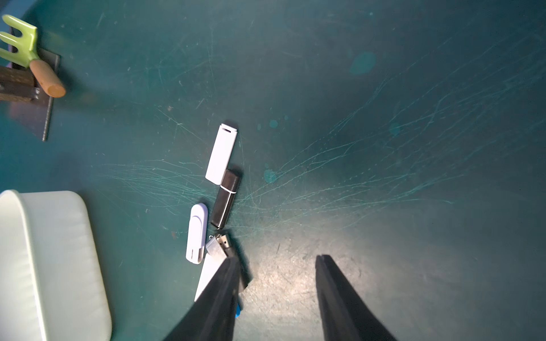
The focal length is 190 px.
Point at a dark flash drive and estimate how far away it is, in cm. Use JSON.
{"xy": [230, 181], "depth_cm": 19.2}
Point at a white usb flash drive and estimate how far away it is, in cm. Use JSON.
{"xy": [224, 142], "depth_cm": 19.7}
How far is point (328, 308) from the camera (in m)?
0.069
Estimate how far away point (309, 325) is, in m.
0.168
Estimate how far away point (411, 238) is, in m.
0.142
